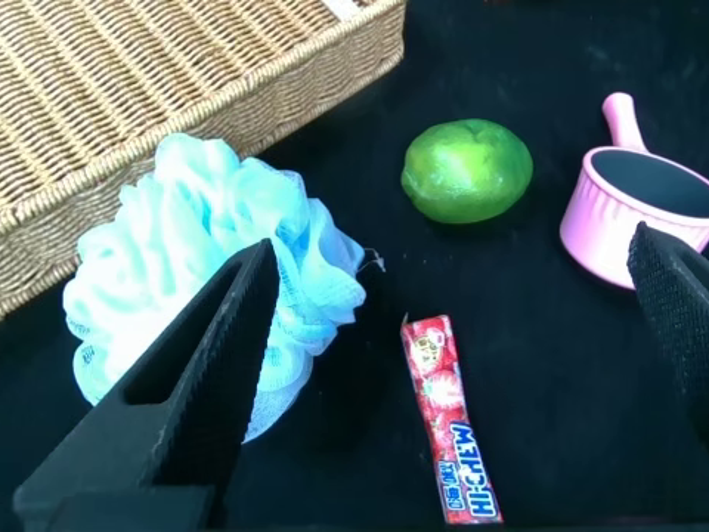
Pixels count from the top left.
Q1. Planning a pinch grasp on the green fruit: how wide is it? Answer in centimeters.
A1. 7.9

Q2. Which one is farther, camera-wise: the red Hi-Chew candy stick or the pink pot?
A2. pink pot

Q3. How far away does the green fruit sit from the point where this was shot? Answer in centimeters.
A3. 27.4

Q4. Based on this photo, what's the distance between the red Hi-Chew candy stick at x=468, y=497 and the pink pot at x=638, y=175? Answer in centimeters.
A4. 22.2

